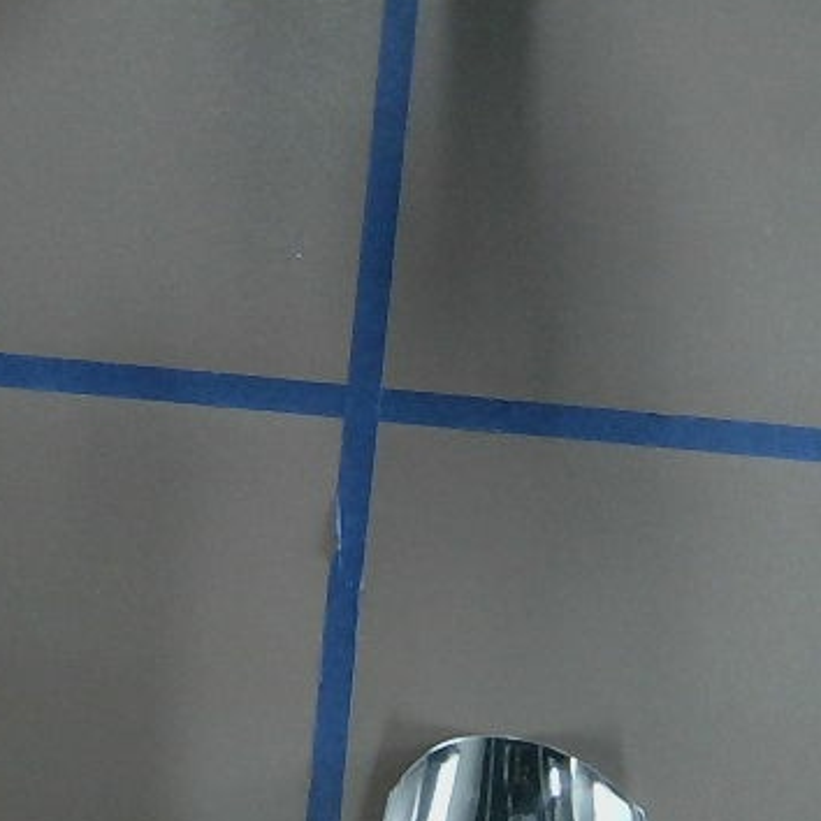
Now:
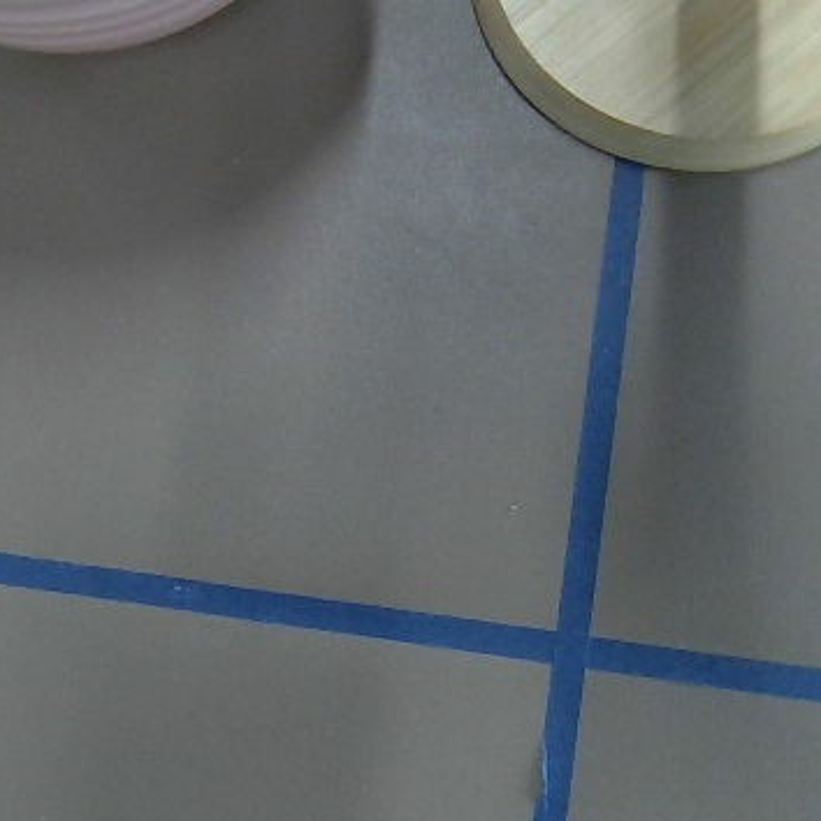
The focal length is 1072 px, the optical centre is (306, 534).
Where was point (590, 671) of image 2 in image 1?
[382, 424]
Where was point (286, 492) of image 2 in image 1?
[56, 250]
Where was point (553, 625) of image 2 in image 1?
[344, 378]
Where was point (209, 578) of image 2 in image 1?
out of view
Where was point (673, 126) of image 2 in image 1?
out of view
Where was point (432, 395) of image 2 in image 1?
[209, 138]
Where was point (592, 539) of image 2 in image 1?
[381, 287]
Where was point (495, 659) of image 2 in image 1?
[285, 417]
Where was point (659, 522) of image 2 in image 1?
[450, 267]
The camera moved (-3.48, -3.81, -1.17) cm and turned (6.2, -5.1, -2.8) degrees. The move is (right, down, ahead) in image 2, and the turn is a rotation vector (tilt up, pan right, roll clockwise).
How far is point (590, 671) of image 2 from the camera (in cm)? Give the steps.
Same point in image 1: (382, 424)
Lens distortion: small
Without the rotation = (382, 424) rotated by (-6.2, 5.1, 2.8) degrees = (481, 546)
Parallax in y = 546 − 671 = -125 px
Pixels from centre = 546 − 534 = 12 px
Depth = (focal length × move down − pixels from centre × move ahead) / parallax = (1072 × (-3.81) − 12 × (-1.17)) / (-125) = (-4084.32 − (-14.04)) / (-125) = -4070.28 / (-125) = 32.6 cm
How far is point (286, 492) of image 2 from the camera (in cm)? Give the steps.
Same point in image 1: (56, 250)
Lens distortion: small
Without the rotation = (56, 250) rotated by (-6.2, 5.1, 2.8) degrees = (170, 366)
Parallax in y = 366 − 492 = -126 px
Pixels from centre = 366 − 534 = -168 px
Depth = (focal length × move down − pixels from centre × move ahead) / parallax = (1072 × (-3.81) − (-168) × (-1.17)) / (-126) = (-4084.32 − 196.56) / (-126) = -4280.88 / (-126) = 34.0 cm
